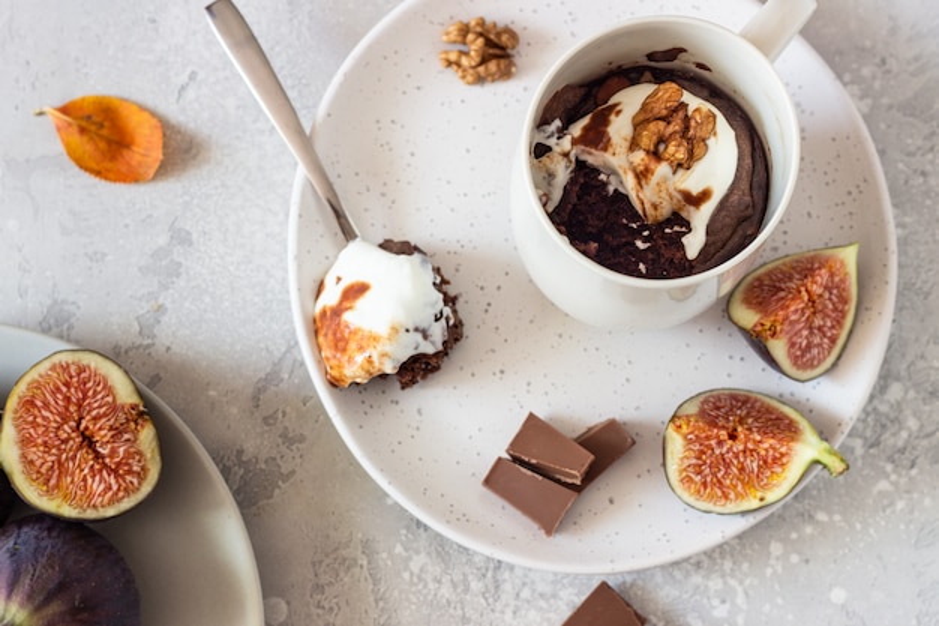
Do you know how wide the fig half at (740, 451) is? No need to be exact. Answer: about 41 mm
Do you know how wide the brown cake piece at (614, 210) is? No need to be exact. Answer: about 75 mm
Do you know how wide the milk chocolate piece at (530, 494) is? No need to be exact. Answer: about 13 mm
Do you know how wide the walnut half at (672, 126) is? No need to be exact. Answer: about 25 mm
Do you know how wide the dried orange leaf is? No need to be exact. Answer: about 30 mm
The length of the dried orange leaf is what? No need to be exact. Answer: about 48 mm
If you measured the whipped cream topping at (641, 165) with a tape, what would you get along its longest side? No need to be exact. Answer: about 63 mm
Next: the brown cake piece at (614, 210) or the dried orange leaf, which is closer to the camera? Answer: the brown cake piece
